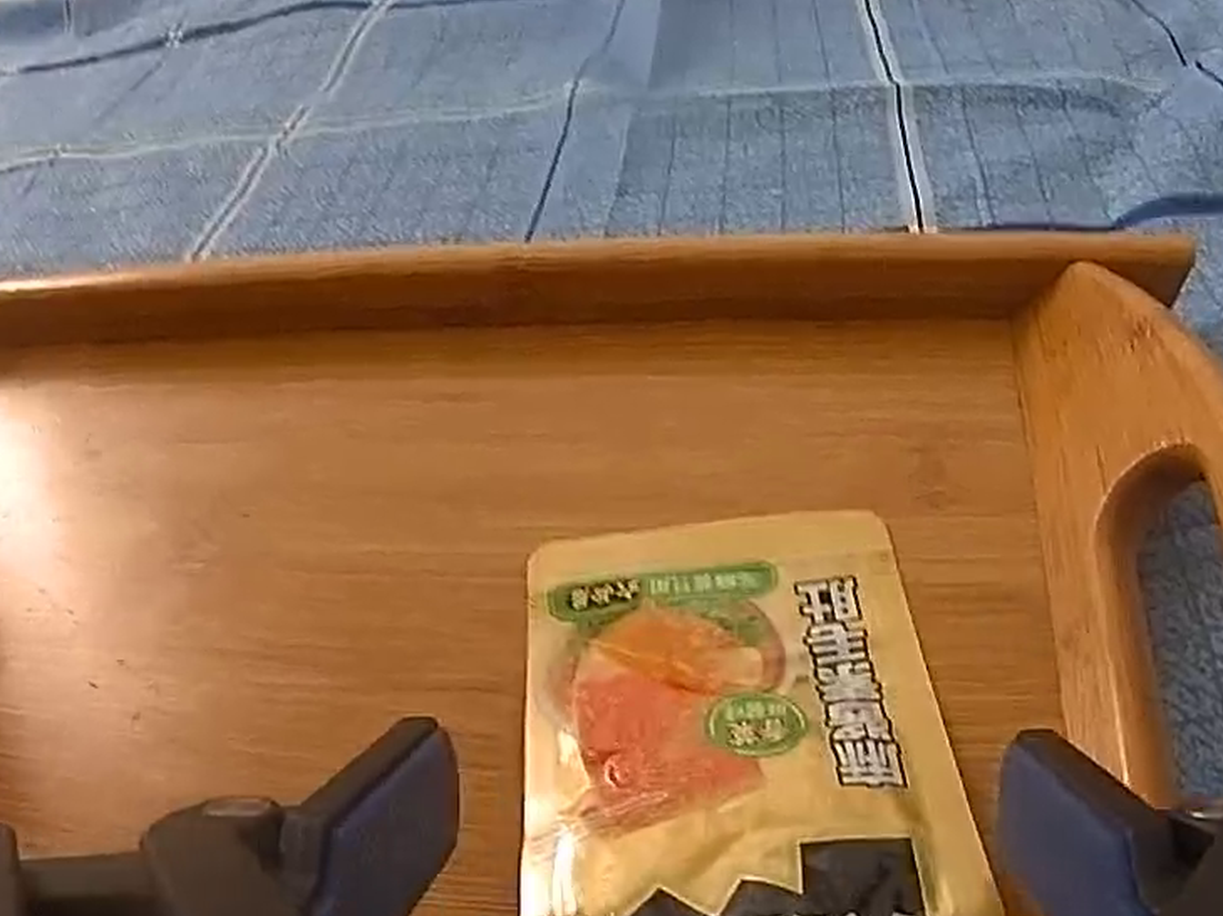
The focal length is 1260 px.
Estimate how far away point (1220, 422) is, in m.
0.198
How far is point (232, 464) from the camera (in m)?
0.258
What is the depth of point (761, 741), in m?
0.185
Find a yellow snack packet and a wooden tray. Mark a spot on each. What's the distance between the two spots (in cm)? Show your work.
Yellow snack packet: pixel (743, 799), depth ≈ 17.3 cm
Wooden tray: pixel (491, 313), depth ≈ 28.8 cm
Difference across the image ≈ 10.0 cm
Depth difference = 28.8 - 17.3 = 11.5 cm
Straight-line distance = √(difference across the image² + depth difference²) = √(10.0² + 11.5²) = 15.2 cm
